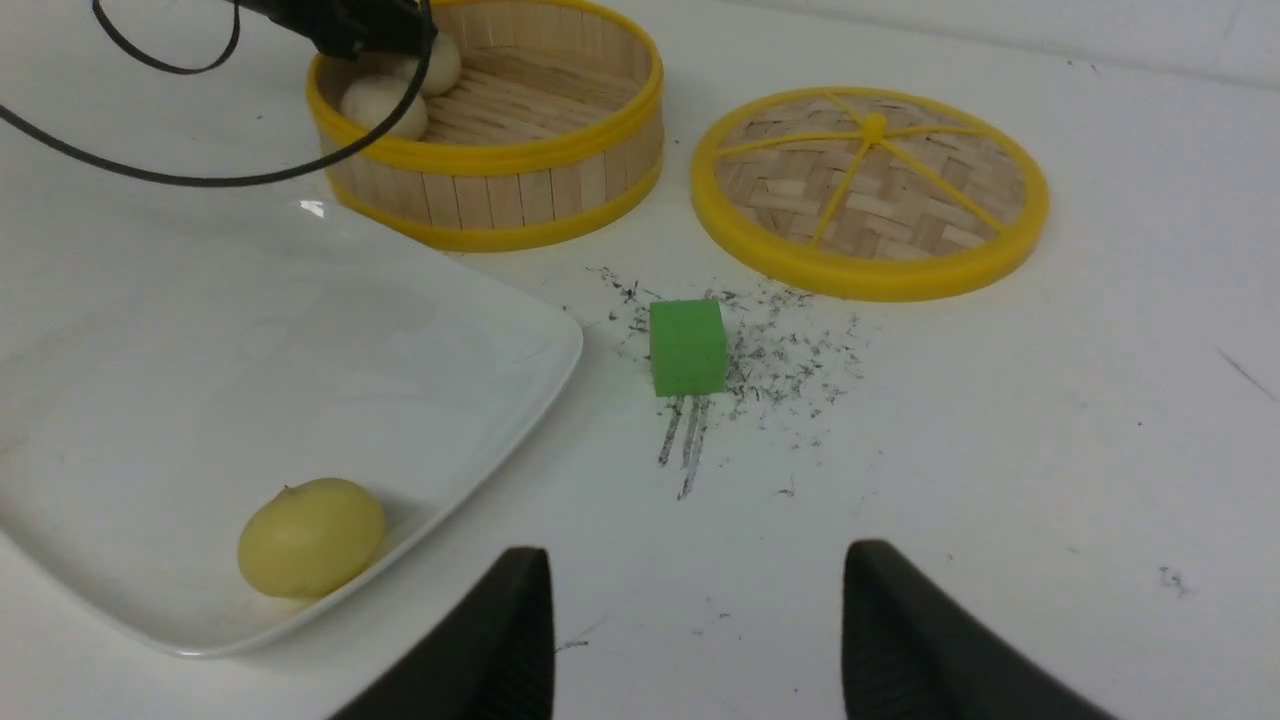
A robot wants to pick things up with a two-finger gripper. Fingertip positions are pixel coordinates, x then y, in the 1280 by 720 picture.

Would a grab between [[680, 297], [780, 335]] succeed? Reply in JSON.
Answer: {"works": false, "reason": "misses"}

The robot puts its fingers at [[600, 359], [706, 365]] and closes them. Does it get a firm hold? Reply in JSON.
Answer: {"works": false, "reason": "finger_hits_object"}

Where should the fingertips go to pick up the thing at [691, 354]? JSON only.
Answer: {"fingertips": [[628, 362], [739, 360]]}

